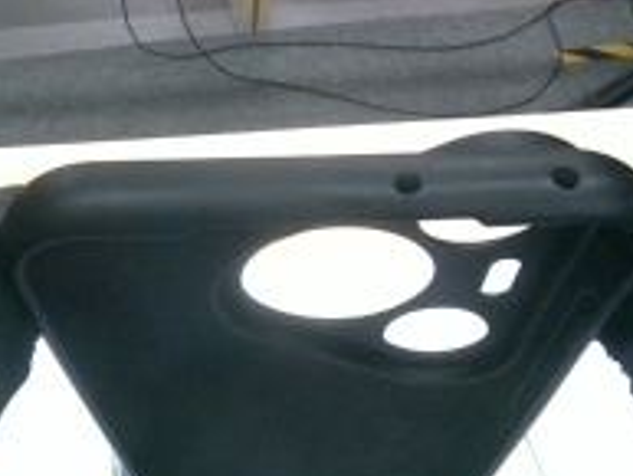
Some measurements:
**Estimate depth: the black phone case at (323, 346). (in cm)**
Estimated at 10.7 centimeters.

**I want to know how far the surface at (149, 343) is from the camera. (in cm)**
That's 9.9 centimeters.

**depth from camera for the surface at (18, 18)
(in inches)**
About 60.6 inches.

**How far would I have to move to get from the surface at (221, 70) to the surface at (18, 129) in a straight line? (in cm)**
Roughly 44.9 centimeters.

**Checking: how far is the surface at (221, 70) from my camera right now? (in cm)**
151.6 centimeters from the camera.

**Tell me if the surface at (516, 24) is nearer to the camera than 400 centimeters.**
Yes.

